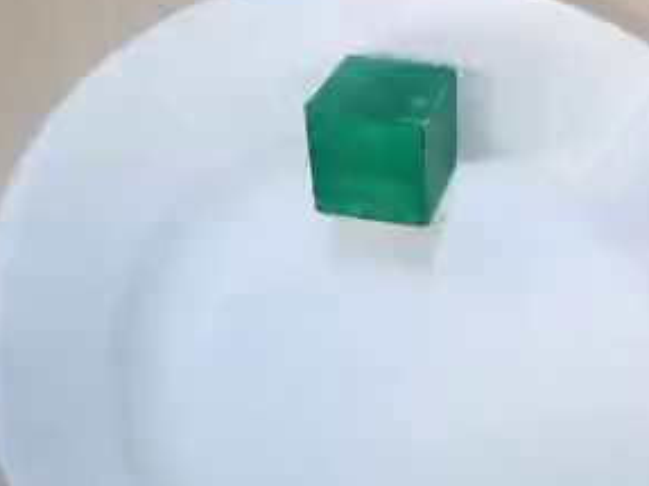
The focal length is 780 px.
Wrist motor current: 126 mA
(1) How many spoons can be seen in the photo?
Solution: There are no spoons in view.
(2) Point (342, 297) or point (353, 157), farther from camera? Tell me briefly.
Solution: point (342, 297)
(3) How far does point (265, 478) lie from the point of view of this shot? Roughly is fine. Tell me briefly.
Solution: Its depth is about 7 inches.
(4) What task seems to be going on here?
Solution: It looks like a small block is being picked up or put down.
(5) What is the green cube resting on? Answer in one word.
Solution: Plate
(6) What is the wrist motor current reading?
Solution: The wrist motor current is 126 mA.
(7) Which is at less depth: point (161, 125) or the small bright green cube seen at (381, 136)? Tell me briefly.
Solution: Going with the small bright green cube seen at (381, 136).
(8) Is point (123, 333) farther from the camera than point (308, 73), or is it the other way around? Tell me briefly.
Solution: Point (123, 333) is more distant.
